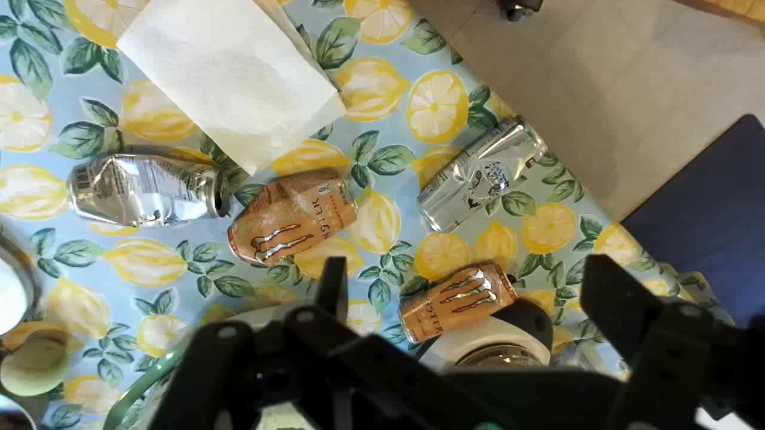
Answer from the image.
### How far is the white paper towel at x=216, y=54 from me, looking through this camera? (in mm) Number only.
443

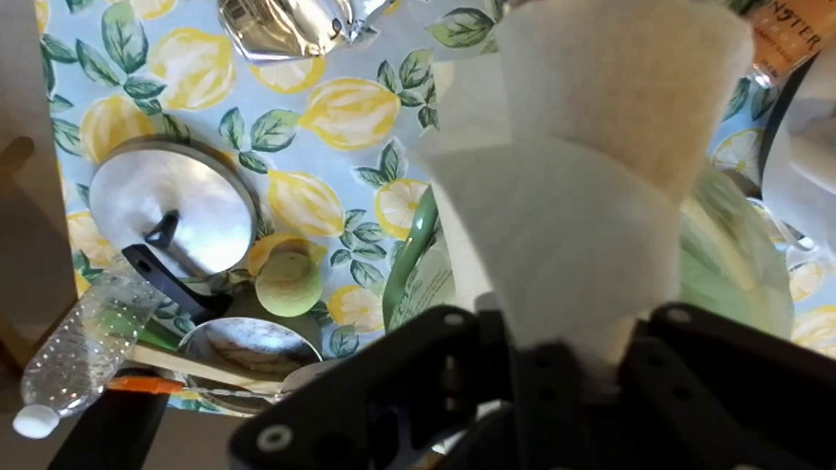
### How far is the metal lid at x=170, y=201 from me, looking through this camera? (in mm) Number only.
509

